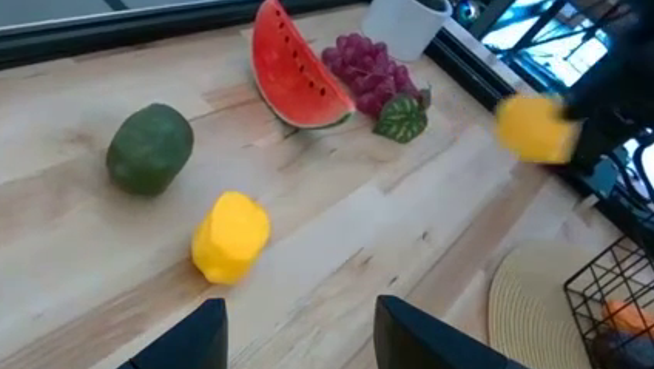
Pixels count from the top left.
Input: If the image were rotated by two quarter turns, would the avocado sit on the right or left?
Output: Right
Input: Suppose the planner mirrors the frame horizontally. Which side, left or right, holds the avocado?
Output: Right
